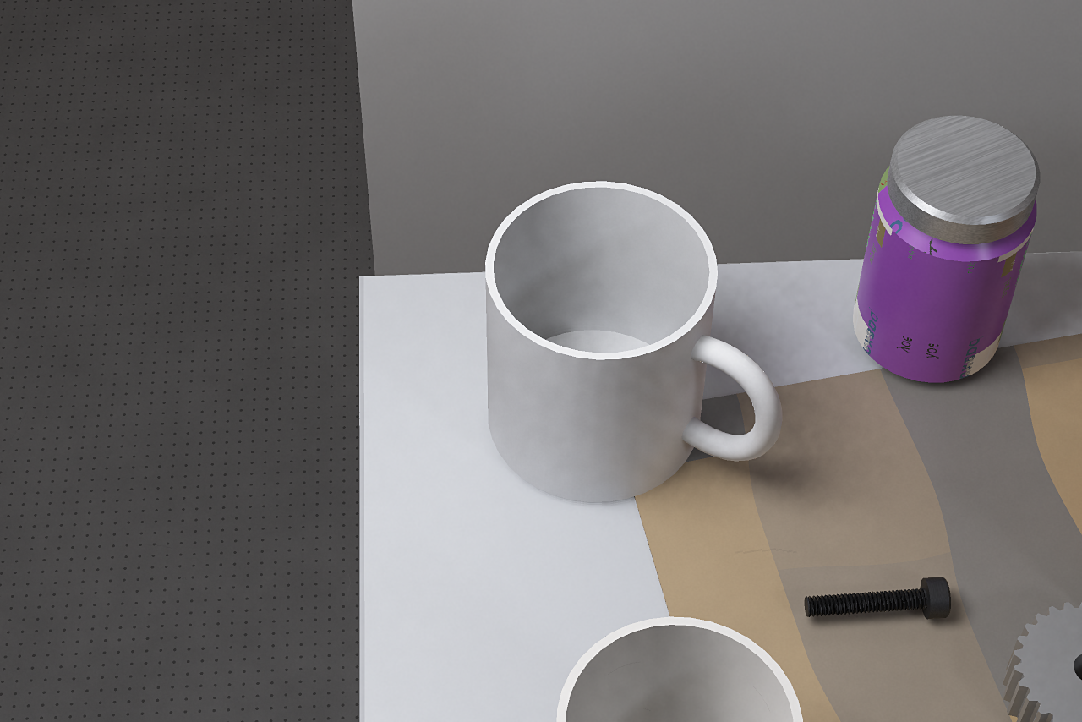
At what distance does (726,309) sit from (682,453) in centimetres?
8.4

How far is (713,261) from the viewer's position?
2.504 ft

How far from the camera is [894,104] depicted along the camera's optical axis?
1220mm

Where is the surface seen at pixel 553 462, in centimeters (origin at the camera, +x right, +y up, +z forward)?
(0.5, -3.8, 79.2)

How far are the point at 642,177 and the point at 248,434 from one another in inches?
20.06

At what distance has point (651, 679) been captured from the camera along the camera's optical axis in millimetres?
699

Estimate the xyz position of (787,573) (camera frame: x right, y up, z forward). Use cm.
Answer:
(9.3, -8.0, 78.9)

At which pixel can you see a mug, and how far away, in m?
(609, 300), 0.838 m

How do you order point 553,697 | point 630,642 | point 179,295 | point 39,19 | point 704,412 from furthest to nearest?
point 39,19 → point 179,295 → point 704,412 → point 553,697 → point 630,642

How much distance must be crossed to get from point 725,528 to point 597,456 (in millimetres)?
60

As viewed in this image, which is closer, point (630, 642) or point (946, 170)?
point (630, 642)

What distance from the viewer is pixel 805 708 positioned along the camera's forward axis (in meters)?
0.754

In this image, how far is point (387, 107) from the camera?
120.0cm

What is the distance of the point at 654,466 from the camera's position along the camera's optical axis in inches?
31.46

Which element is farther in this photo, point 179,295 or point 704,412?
point 179,295

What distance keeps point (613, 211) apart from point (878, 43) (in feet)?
1.429

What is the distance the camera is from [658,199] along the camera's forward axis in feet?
2.564

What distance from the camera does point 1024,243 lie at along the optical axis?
78.6 centimetres
